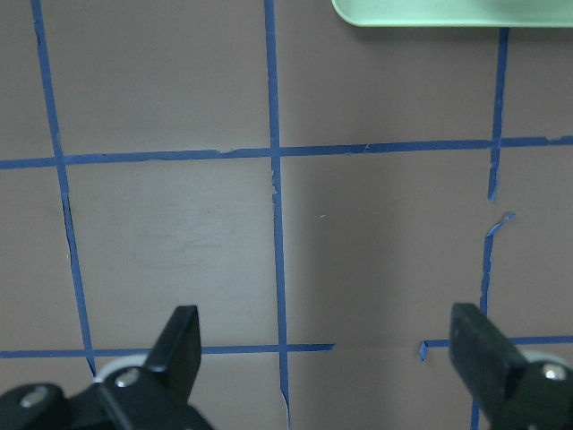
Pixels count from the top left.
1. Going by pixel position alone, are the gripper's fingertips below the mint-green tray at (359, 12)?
Yes.
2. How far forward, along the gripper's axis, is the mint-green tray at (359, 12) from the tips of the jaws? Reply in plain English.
0.309 m from the fingertips.
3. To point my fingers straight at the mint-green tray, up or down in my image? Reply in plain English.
Head up to aim at the mint-green tray.
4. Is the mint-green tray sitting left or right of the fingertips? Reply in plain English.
Right, I think.
